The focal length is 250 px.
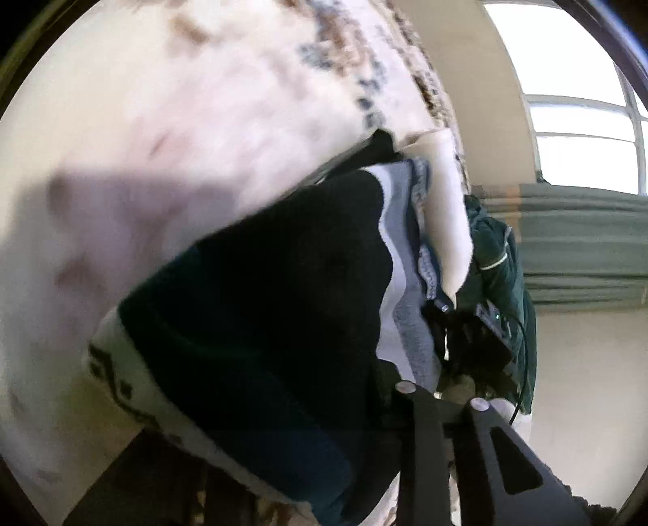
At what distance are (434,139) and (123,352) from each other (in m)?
0.340

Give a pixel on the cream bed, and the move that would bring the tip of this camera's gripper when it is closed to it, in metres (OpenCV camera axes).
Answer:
[162,162], offset (-0.061, -0.076, -0.059)

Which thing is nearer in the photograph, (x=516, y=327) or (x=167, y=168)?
(x=167, y=168)

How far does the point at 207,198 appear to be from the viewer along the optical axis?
3.55 inches

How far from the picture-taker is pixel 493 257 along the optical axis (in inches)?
23.23

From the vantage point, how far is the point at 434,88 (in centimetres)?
62.0

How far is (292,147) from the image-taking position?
128mm

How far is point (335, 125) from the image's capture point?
0.163 metres

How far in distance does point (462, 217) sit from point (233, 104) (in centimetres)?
36.1

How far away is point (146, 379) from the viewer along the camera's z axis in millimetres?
61

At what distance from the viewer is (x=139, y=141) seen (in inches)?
2.45

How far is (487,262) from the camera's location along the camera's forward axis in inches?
23.56

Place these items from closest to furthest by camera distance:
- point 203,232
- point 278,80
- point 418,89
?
1. point 203,232
2. point 278,80
3. point 418,89

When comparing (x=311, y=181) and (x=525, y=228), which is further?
(x=525, y=228)

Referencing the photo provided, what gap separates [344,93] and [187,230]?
18.0 centimetres

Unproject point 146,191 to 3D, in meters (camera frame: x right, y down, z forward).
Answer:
(-0.064, -0.030, 0.069)

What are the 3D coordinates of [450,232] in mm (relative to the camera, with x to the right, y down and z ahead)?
(177, -58, 318)

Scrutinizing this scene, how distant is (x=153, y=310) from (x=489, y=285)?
2.515 ft
